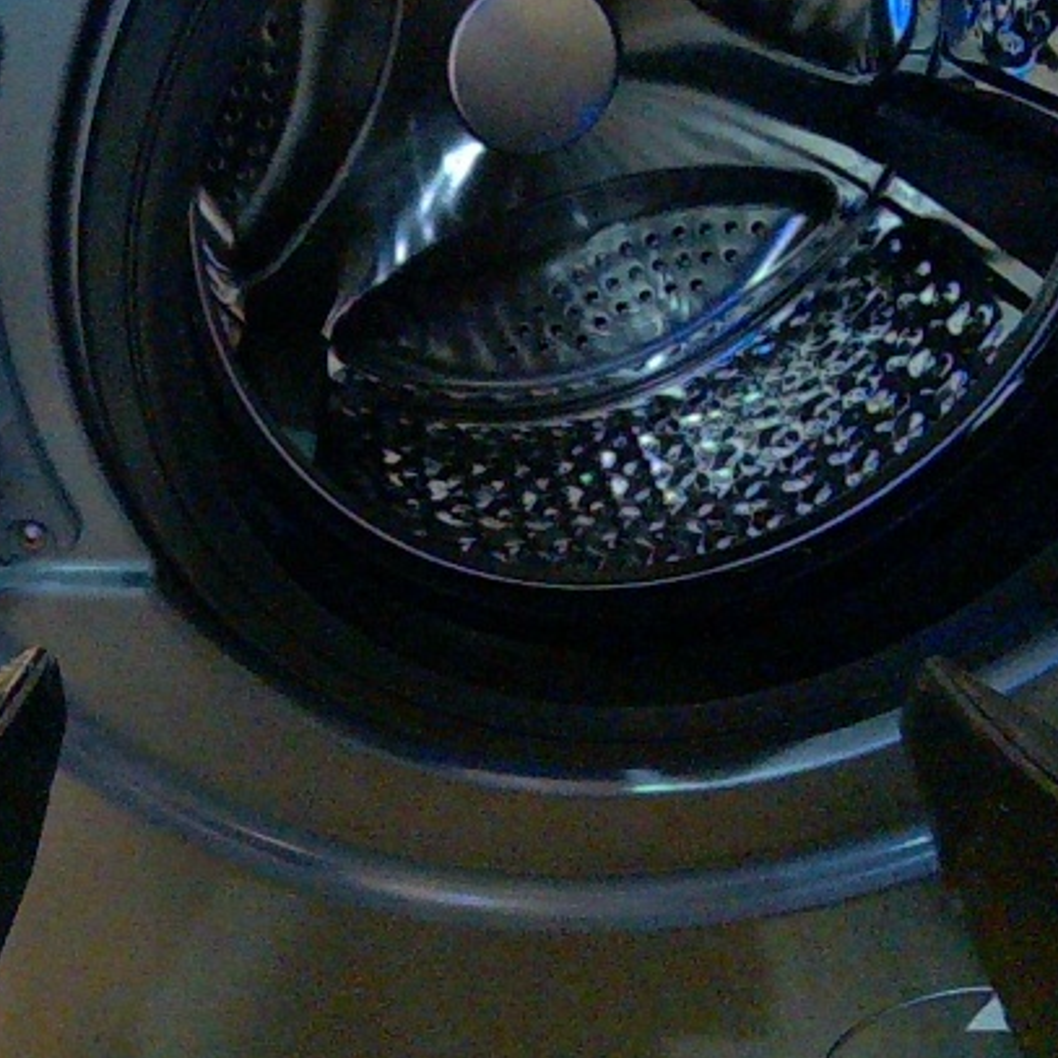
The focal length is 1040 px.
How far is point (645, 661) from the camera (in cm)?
42.8
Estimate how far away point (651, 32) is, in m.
0.66
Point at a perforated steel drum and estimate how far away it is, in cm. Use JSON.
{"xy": [666, 349], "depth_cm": 74.6}
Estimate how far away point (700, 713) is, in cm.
39.9
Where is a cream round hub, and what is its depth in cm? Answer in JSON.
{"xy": [534, 63], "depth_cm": 66.0}
